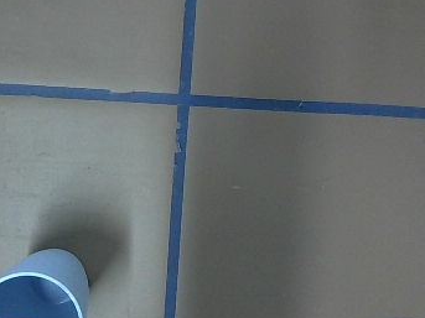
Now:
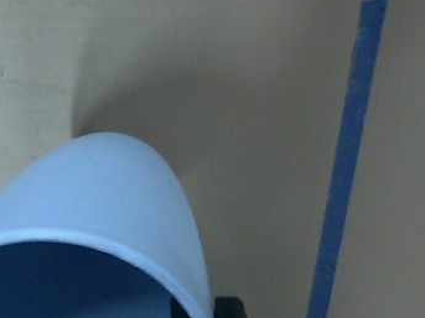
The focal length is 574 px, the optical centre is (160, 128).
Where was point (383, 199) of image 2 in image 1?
[240, 213]
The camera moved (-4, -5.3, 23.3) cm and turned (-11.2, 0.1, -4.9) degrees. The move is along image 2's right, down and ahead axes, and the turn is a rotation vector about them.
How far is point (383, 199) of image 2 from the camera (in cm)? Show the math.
Same point in image 1: (240, 213)
Lens distortion: small
With the camera's turn undone = (240, 213) rotated by (11.2, -0.1, 4.9) degrees = (235, 107)
Parallax in x = 235 - 383 = -148 px
Pixels from centre = 235 - 160 = 75 px
Depth = (focal length * move right - pixels from centre * move ahead) / parallax = (574 * (-4) - 75 * 23.3) / (-148) = (-2296 - 1747.5) / (-148) = -4043.5 / (-148) = 27.3 cm
